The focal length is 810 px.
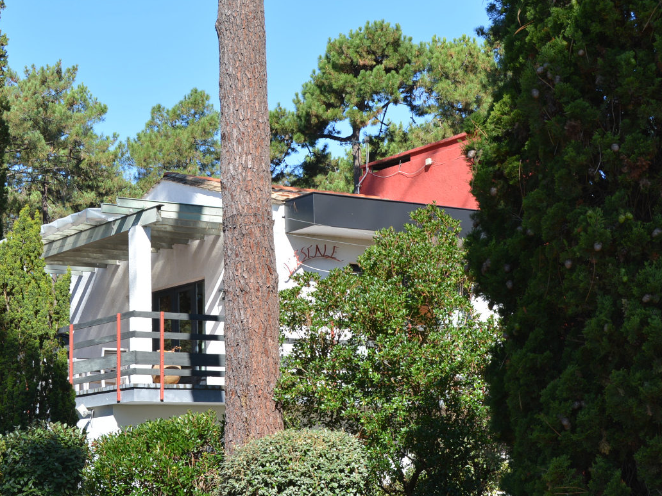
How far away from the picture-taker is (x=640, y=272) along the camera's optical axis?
4.33 meters

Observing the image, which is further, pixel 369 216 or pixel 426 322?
pixel 369 216

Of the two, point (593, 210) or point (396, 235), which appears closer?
point (593, 210)

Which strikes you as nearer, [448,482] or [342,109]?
[448,482]

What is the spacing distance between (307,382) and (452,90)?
18.6m

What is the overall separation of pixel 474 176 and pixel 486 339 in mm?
2633

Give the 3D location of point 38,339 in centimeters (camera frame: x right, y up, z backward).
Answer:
(-402, -126, -1102)

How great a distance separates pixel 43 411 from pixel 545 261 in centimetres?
787

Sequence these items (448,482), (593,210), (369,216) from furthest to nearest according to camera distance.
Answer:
(369,216) → (448,482) → (593,210)

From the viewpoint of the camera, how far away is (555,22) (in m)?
5.05

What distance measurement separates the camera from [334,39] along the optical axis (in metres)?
26.7

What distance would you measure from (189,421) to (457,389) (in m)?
2.68

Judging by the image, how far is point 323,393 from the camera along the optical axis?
26.1 ft

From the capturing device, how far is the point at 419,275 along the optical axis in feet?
27.0

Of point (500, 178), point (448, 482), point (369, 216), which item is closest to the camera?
point (500, 178)

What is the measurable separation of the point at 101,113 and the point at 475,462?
99.4ft

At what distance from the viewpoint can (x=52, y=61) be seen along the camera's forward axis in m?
33.9

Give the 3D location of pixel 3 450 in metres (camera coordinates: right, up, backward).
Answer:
(-3.14, -1.95, -7.67)

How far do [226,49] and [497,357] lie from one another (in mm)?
5139

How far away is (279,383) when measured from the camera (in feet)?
26.8

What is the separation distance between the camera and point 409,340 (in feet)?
26.4

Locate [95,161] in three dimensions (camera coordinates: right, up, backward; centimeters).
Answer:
(-938, 343, -3203)

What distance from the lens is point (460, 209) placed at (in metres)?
13.5
